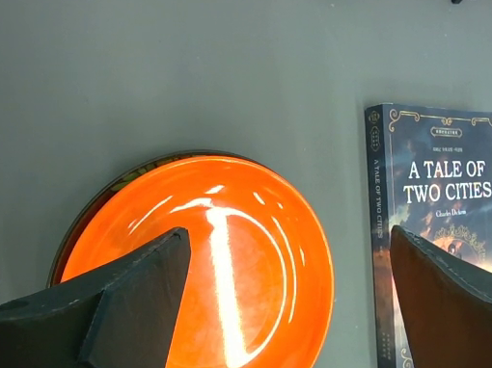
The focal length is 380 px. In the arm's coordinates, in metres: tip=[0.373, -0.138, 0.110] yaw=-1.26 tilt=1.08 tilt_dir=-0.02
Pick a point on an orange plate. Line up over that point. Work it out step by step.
Orange plate: at (256, 308)
Going straight down, the gripper lands at: (214, 235)
Offset right in the picture ~ 0.030 m
Offset up in the picture ~ -0.045 m
Picture right, in the arm's axes = (cos(yaw), sin(yaw)) = (cos(-1.26), sin(-1.26)) = (0.306, -0.952)
Picture up, in the arm's axes = (-sin(yaw), cos(yaw)) = (0.952, 0.306)
Move = offset right * picture right + offset up * picture up = 0.030 * (0.306, -0.952) + (-0.045) * (0.952, 0.306) = (-0.034, -0.042) m
Goal = tip + move = (0.373, -0.138) + (-0.034, -0.042) = (0.339, -0.180) m
Length of the move = sqrt((-0.034)**2 + (-0.042)**2) = 0.054 m
Lined up to begin with (within 0.02 m)? 0.054 >= 0.02, so no
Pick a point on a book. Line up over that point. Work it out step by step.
Book: at (438, 161)
Going straight down, the gripper lands at: (214, 235)
Offset right in the picture ~ 0.184 m
Offset up in the picture ~ 0.061 m
Picture right, in the arm's axes = (cos(yaw), sin(yaw)) = (cos(-1.26), sin(-1.26)) = (0.306, -0.952)
Picture up, in the arm's axes = (-sin(yaw), cos(yaw)) = (0.952, 0.306)
Move = offset right * picture right + offset up * picture up = 0.184 * (0.306, -0.952) + 0.061 * (0.952, 0.306) = (0.114, -0.157) m
Goal = tip + move = (0.373, -0.138) + (0.114, -0.157) = (0.487, -0.295) m
Length of the move = sqrt(0.114**2 + (-0.157)**2) = 0.194 m
Lined up to begin with (within 0.02 m)? 0.194 >= 0.02, so no
